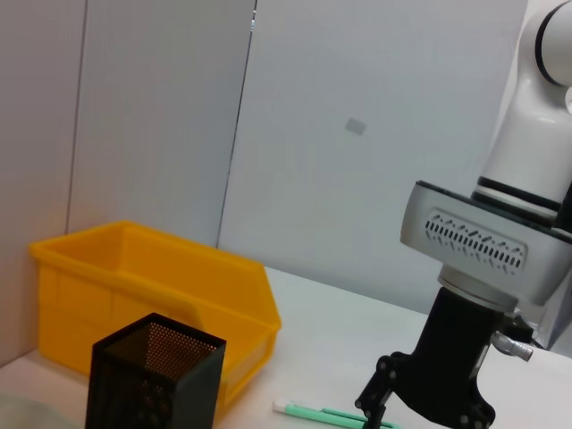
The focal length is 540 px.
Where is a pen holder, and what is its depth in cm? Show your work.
Pixel: (165, 393)
Endpoints: (91, 368), (219, 380)
Size in pixels = sqrt((219 - 91)^2 + (380 - 368)^2) = 129 px
True size: about 9.5 cm
Distance = focal length * true size / size in pixels = 540 * 9.5 / 129 = 39.8 cm
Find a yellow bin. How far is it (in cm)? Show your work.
Pixel: (110, 274)
Endpoints: (39, 278), (274, 345)
Size in pixels = sqrt((274 - 39)^2 + (345 - 278)^2) = 244 px
True size: about 24.0 cm
Distance = focal length * true size / size in pixels = 540 * 24.0 / 244 = 53.1 cm
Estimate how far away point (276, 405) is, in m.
0.533
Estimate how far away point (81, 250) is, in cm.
56.7
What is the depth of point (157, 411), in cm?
37.3
